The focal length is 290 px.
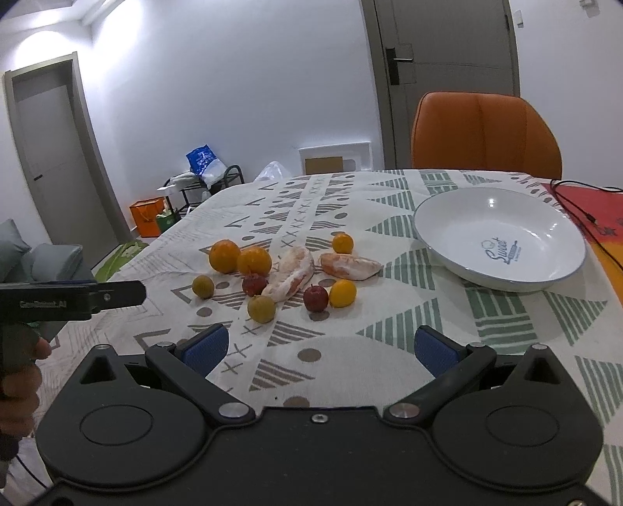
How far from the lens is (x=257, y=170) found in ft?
6.298

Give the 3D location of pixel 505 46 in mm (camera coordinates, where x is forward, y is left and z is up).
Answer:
(1060, -1058, 1203)

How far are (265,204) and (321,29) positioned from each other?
1471 millimetres

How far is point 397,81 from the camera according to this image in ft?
4.568

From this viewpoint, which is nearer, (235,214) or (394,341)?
(394,341)

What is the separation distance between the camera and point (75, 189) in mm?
1794

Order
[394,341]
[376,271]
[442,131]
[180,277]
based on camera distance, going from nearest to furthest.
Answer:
[394,341]
[376,271]
[180,277]
[442,131]

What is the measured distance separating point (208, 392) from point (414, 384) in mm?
162

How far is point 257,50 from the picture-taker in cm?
144.7

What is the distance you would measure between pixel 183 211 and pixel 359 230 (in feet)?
6.966

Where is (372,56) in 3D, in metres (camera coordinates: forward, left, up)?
(1.338, -0.297, 1.135)

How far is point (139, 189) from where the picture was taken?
224.5 cm

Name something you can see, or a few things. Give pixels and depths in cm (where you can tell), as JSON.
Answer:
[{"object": "empty white bowl", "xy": [498, 238], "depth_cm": 30.1}, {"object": "red mat", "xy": [602, 202]}, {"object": "orange chair", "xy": [485, 134], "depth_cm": 68.6}]

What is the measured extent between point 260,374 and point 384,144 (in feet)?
5.452

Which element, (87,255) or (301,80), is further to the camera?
(87,255)

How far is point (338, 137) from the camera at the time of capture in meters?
1.670

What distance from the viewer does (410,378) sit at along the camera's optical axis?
0.188 metres

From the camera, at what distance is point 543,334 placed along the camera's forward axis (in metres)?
0.185
